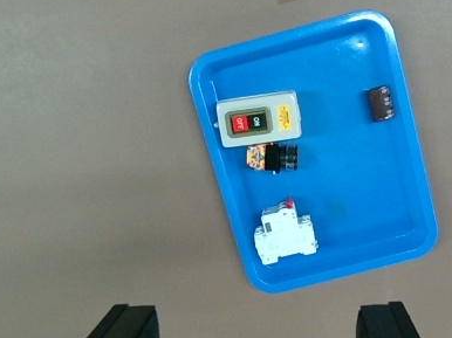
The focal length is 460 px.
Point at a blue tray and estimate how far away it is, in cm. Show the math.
Location: (360, 181)
Edges: (284, 32), (346, 275)
Size in pixels = √((346 − 284)² + (275 − 32)²) = 251 px
True size ≈ 33.0 cm
Distance from the camera = focal length × true size ÷ size in pixels = 460 × 33.0 ÷ 251 = 60.5 cm
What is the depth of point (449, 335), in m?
0.66
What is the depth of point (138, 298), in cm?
65.6
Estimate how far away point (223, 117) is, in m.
0.55
